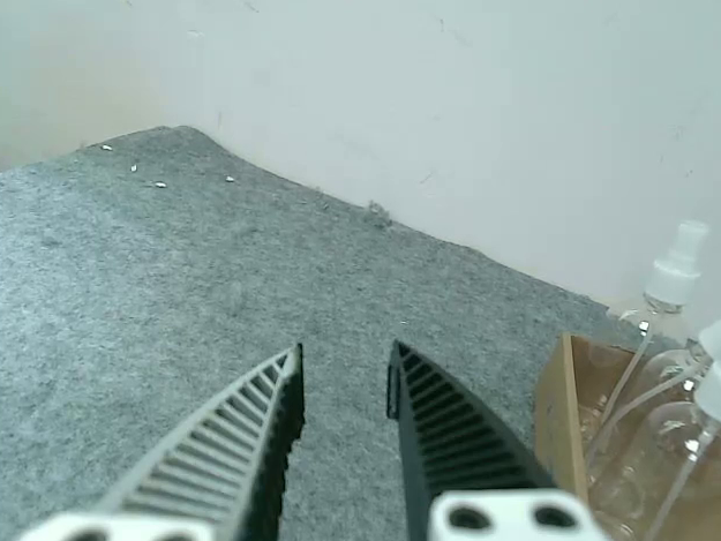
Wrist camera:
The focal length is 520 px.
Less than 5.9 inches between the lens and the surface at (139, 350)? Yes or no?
no
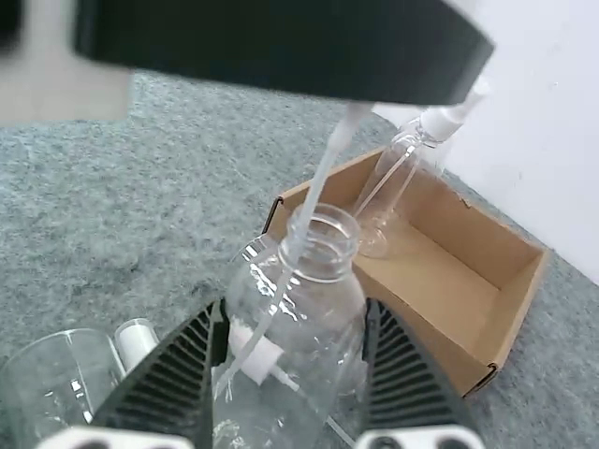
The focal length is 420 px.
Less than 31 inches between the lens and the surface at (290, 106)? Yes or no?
yes
